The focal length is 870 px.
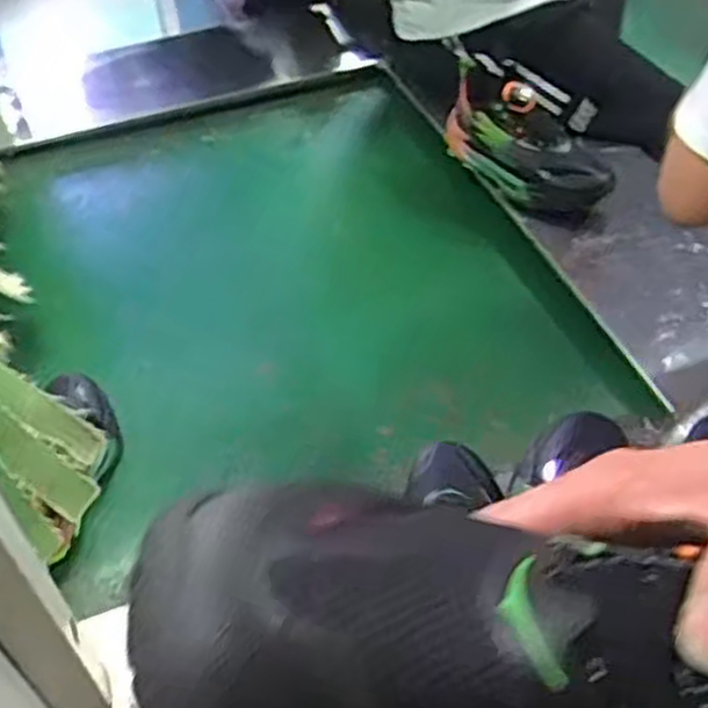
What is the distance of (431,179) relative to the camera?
3.952ft

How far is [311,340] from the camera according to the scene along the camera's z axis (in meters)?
1.085

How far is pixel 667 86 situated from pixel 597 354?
53.0 centimetres

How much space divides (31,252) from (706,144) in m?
0.815

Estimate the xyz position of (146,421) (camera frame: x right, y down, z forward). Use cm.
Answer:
(-23.3, 7.6, 97.3)

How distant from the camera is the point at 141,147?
1.310 m

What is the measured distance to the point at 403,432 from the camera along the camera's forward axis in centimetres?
95.0

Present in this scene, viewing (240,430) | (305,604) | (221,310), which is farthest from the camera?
(221,310)

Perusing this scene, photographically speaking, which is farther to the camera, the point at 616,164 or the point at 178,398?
the point at 616,164

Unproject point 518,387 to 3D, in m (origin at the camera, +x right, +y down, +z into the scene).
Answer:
(0.190, 0.038, 1.011)

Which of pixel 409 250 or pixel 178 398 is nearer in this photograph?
pixel 178 398

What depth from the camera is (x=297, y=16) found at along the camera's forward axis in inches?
62.32

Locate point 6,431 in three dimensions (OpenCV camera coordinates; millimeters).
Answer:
(-296, 66, 734)

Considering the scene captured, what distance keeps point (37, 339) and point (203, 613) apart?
3.028 feet

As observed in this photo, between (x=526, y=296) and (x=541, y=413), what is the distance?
158 mm

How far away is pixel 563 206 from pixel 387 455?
0.435 m

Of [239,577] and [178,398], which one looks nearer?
[239,577]

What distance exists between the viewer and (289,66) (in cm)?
160.9

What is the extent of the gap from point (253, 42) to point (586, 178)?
0.692 meters

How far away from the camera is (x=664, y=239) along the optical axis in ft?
3.662

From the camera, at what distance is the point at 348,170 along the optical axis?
122.1 cm

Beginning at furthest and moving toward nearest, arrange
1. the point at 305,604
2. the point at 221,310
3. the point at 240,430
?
the point at 221,310, the point at 240,430, the point at 305,604

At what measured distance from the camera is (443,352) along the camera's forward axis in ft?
3.443
